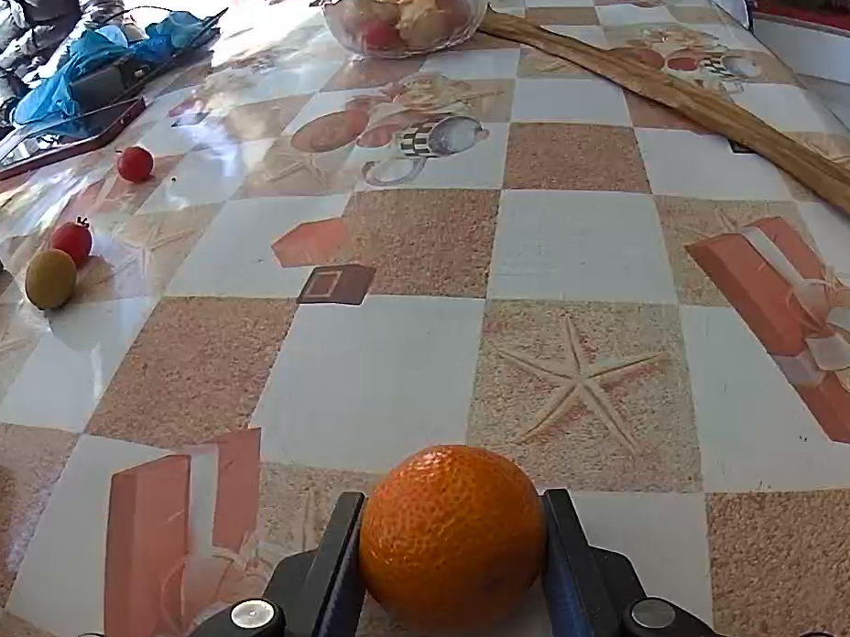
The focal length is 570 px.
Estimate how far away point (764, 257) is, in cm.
17.8
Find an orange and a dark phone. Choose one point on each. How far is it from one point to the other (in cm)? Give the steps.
Orange: at (455, 519), depth ≈ 9.4 cm
Dark phone: at (79, 134), depth ≈ 35.7 cm
Difference across the image ≈ 36.9 cm
Depth difference = 35.7 − 9.4 = 26.3 cm
Total distance = √(difference across the image² + depth difference²) = √(36.9² + 26.3²) = 45.3 cm
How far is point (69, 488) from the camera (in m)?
0.14
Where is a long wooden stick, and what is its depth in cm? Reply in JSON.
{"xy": [633, 77], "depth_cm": 27.2}
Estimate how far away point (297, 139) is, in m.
0.28
